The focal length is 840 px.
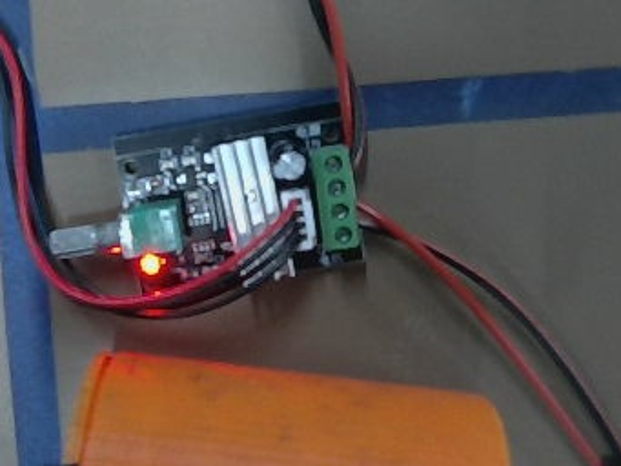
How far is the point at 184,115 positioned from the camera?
0.19m

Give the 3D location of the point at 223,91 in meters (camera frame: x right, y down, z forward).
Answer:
(-0.019, -0.031, 0.186)

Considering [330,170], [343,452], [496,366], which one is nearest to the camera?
[343,452]

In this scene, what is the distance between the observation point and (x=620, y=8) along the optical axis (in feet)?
0.62

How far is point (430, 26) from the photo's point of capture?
188 millimetres

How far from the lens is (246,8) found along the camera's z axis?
18.4 cm

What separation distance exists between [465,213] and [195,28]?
0.07m

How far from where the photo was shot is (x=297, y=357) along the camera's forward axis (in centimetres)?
19.5

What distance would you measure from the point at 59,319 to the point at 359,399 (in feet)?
0.23

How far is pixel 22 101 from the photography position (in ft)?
0.59

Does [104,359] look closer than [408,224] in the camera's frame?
Yes

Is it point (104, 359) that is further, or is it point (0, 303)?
point (0, 303)

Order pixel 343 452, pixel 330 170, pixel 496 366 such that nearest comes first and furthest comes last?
pixel 343 452
pixel 330 170
pixel 496 366

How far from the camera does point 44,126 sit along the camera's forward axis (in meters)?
0.18

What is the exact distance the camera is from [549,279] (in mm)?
197

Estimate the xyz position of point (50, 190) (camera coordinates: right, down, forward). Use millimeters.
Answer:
(-58, -10, 186)

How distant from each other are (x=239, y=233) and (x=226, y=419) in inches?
1.56

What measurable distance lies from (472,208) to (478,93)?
0.03 metres

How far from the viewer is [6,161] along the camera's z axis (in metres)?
0.18

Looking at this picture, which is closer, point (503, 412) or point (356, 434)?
point (356, 434)

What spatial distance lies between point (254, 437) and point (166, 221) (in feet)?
0.16

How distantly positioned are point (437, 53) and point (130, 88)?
6.9cm

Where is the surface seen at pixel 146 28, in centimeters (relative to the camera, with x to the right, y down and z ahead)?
(-3.6, -4.5, 18.3)
